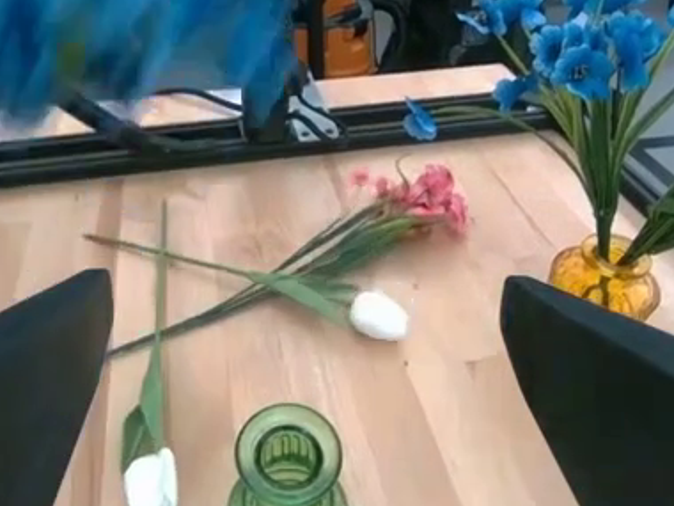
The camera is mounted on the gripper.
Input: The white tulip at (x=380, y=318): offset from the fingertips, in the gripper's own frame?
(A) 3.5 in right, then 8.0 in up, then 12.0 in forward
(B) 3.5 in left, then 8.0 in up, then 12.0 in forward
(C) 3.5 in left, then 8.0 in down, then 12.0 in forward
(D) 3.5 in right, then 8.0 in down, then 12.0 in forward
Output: D
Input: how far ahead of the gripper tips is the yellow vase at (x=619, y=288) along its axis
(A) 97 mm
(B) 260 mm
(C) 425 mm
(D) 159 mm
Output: B
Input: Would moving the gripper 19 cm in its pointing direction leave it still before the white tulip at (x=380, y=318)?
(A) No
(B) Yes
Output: B
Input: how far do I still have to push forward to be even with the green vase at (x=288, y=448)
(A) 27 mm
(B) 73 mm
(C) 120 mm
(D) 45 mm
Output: C
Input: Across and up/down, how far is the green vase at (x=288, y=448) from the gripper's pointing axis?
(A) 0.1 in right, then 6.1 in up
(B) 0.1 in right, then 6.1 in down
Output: B
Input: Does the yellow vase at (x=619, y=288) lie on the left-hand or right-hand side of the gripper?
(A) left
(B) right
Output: B
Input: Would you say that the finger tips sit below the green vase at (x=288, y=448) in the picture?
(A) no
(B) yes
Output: A
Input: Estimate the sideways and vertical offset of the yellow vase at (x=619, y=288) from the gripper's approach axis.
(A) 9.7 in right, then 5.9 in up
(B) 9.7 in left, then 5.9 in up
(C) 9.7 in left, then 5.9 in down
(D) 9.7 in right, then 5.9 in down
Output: D
